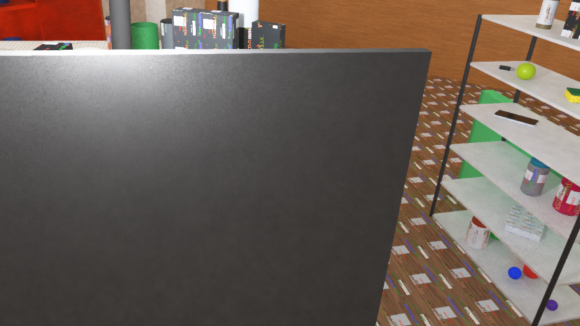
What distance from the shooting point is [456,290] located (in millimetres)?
1752

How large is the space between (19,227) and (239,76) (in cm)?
35.5

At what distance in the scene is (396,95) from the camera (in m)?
0.663

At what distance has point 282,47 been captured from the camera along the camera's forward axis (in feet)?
4.393

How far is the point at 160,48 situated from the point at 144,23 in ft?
0.482

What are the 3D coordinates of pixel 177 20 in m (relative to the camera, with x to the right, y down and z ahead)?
(-0.297, -0.378, 1.222)

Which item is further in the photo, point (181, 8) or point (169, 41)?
point (169, 41)

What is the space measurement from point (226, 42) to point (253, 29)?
139 millimetres

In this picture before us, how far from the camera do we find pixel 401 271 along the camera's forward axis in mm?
1832

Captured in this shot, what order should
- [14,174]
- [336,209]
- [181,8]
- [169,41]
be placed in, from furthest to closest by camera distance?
1. [169,41]
2. [181,8]
3. [336,209]
4. [14,174]

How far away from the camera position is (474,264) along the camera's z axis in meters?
1.894

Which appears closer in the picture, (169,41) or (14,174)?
(14,174)

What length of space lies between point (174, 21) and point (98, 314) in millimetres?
794

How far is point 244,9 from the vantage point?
1.327 metres

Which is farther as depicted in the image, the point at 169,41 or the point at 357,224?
the point at 169,41

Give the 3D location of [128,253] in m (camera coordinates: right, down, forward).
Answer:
(-0.236, 0.133, 0.677)

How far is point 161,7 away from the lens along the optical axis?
6.790ft

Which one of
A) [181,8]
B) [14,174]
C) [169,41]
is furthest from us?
[169,41]

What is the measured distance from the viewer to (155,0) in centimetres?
205.1

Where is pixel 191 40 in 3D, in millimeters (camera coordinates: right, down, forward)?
(-265, -327, 1242)

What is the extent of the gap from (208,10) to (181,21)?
7.8 centimetres

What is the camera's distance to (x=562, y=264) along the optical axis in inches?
57.78

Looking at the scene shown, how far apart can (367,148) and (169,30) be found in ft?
3.446
